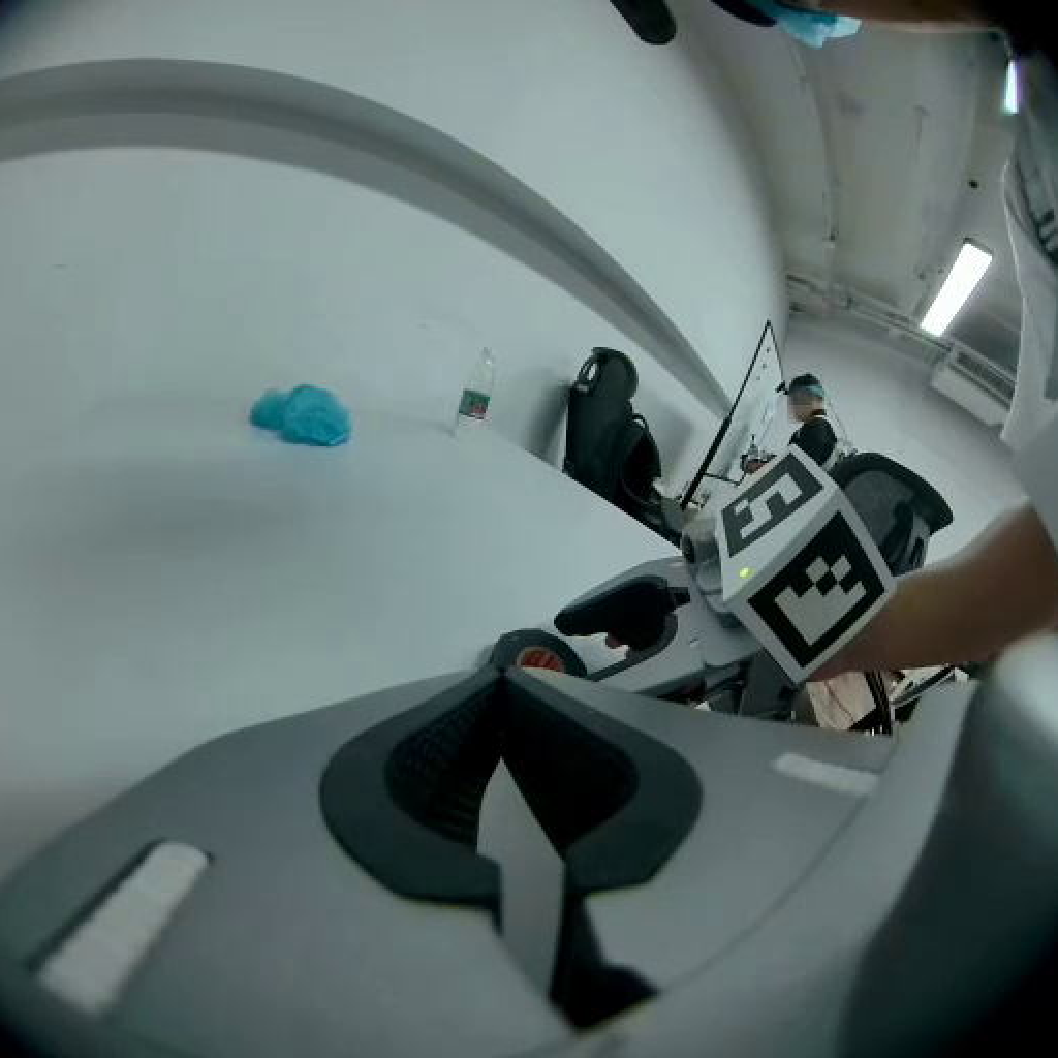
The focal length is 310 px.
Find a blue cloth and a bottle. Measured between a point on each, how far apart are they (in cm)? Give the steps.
Blue cloth: pixel (306, 416), depth ≈ 42.9 cm
Bottle: pixel (476, 397), depth ≈ 68.3 cm
Difference across the image ≈ 27.8 cm
Depth difference = 68.3 - 42.9 = 25.4 cm
Straight-line distance = √(difference across the image² + depth difference²) = √(27.8² + 25.4²) = 37.7 cm
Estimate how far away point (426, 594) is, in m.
0.258
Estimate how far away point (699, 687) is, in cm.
13.1
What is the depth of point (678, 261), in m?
1.044
